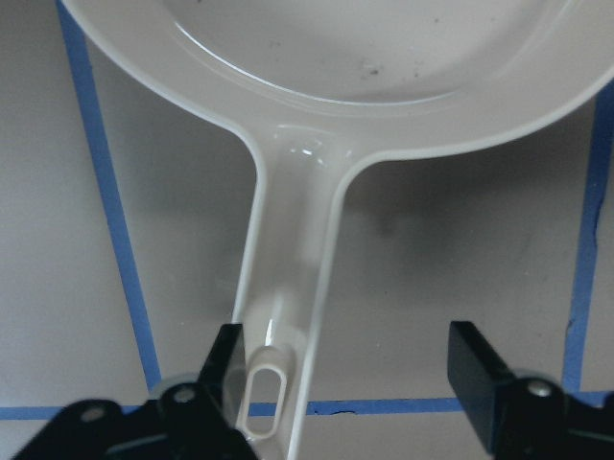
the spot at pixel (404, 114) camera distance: 19.5 cm
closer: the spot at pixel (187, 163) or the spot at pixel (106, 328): The spot at pixel (187, 163)
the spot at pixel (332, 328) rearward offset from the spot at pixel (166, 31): 5.3 cm
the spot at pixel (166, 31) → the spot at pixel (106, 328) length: 16.2 cm
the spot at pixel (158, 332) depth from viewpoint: 25.0 cm
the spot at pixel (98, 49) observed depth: 20.4 cm
